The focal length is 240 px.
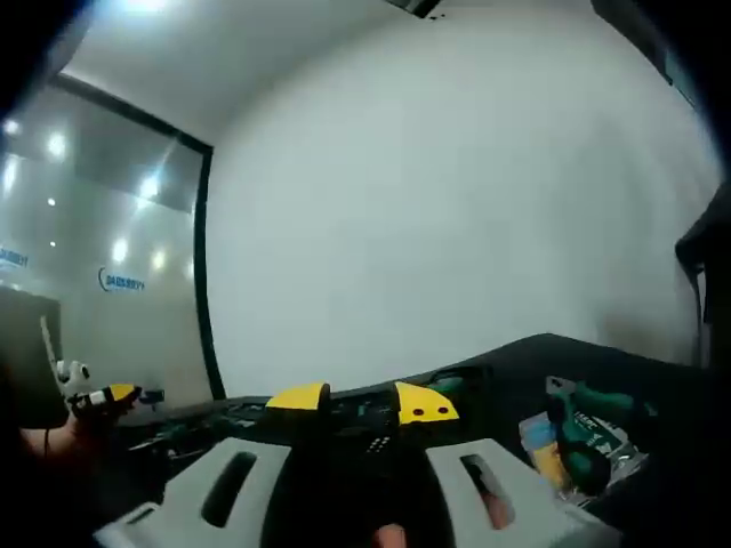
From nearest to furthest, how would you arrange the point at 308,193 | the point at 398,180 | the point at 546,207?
the point at 546,207
the point at 398,180
the point at 308,193

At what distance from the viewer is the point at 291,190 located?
0.867 metres

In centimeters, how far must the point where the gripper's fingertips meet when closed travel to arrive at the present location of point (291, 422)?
6.9

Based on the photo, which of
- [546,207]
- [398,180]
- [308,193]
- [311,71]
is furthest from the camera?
[311,71]

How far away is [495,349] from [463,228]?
1.065 feet

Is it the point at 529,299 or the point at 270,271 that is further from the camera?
the point at 270,271

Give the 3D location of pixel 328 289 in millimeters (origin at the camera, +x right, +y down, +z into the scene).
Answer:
(-108, 53, 739)

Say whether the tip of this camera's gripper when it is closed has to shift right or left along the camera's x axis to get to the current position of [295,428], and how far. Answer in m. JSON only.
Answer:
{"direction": "left", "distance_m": 0.034}

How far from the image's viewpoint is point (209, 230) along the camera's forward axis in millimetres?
1095

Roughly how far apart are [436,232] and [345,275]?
29.4 centimetres

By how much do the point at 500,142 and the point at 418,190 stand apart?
31.7 cm

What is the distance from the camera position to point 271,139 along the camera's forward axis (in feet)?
3.253

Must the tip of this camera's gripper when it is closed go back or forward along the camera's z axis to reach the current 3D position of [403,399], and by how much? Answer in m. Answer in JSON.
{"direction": "back", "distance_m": 0.040}

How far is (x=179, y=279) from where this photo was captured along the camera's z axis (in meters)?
0.920

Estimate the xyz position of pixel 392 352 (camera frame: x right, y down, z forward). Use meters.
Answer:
(0.079, 0.219, 0.632)

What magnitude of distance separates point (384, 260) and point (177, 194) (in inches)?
47.67

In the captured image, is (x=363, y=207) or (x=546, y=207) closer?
(x=546, y=207)

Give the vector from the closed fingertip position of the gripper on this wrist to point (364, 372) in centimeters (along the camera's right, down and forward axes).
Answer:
(-0.7, 23.5, 52.7)

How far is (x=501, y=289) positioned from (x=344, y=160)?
0.657m

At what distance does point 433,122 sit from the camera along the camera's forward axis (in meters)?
0.673

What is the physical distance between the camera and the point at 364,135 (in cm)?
77.3

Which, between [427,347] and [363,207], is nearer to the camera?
[427,347]

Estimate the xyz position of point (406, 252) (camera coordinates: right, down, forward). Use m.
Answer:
(0.117, -0.053, 0.657)

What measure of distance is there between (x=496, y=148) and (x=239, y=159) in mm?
1212

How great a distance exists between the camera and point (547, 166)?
19.80 inches

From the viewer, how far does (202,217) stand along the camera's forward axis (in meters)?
1.126

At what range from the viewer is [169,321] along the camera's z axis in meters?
0.802
